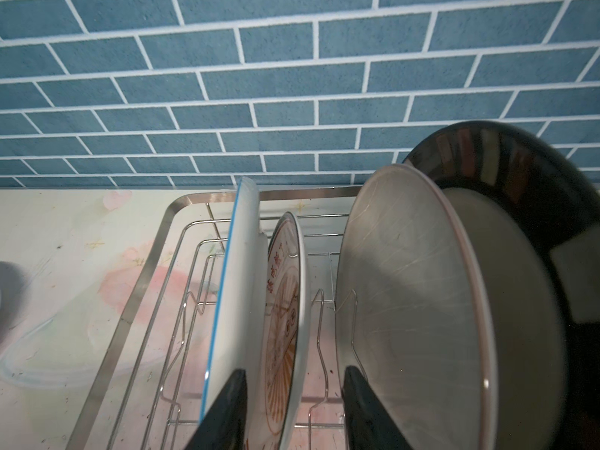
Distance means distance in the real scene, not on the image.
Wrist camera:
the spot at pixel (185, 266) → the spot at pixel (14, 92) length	14.1 inches
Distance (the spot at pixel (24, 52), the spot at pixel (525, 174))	21.4 inches
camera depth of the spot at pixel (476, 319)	3.7 inches
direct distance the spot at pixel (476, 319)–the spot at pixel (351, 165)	14.3 inches
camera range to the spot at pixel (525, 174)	4.2 inches
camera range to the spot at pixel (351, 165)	17.1 inches
